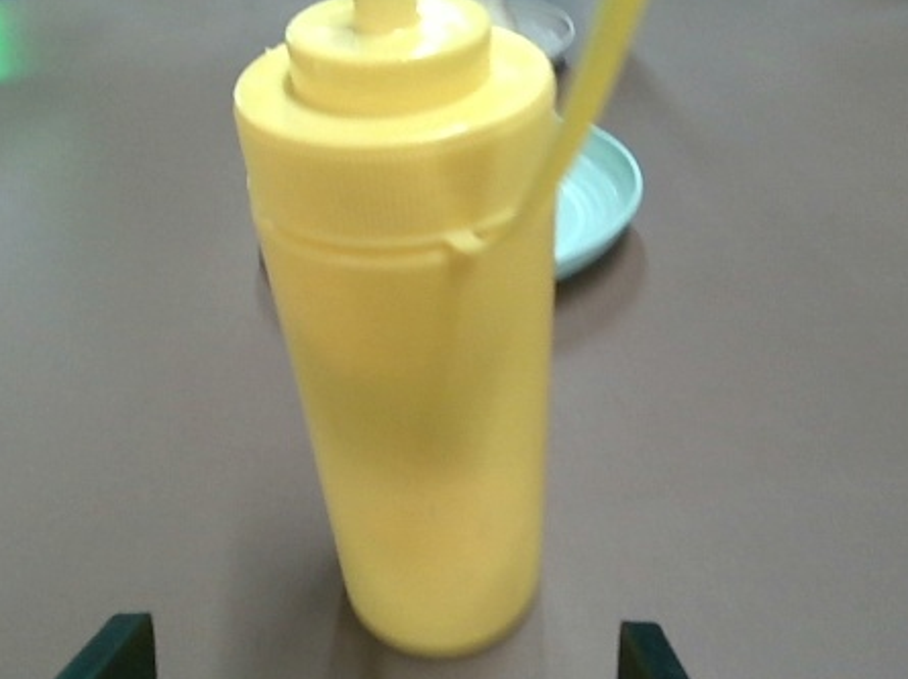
the bottle @ (x=411, y=331) side-to-side offset: 0.4 cm right.
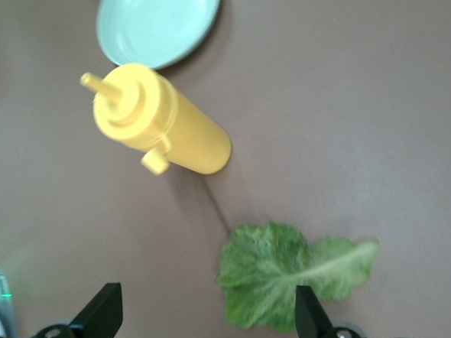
the leaf @ (x=290, y=271) side-to-side offset: 7.5 cm right.
